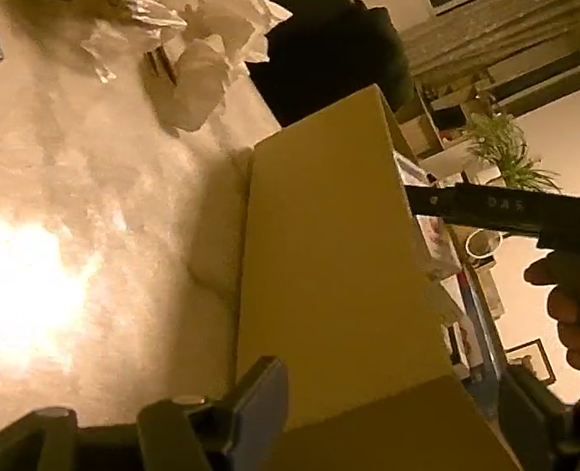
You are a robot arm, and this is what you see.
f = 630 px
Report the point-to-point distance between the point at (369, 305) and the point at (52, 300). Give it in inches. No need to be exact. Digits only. 6
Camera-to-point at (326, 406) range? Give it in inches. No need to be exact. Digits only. 11
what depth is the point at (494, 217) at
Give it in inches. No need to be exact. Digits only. 14
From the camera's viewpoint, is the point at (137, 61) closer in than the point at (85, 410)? No
